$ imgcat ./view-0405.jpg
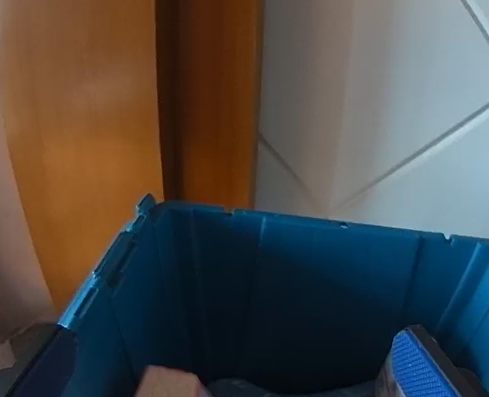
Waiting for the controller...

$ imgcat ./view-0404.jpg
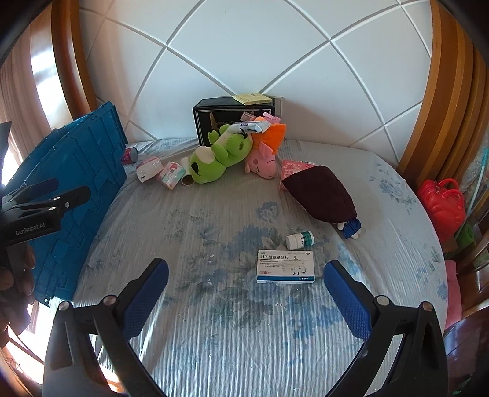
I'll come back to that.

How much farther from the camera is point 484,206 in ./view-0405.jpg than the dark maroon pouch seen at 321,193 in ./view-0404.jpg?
169 mm
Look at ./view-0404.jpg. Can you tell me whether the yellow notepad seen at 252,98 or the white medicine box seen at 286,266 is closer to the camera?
the white medicine box
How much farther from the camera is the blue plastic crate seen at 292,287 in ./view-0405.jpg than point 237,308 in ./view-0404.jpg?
71 mm
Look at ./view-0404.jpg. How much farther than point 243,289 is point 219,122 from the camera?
approximately 237 mm
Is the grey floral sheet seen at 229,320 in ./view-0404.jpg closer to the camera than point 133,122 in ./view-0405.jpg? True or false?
true
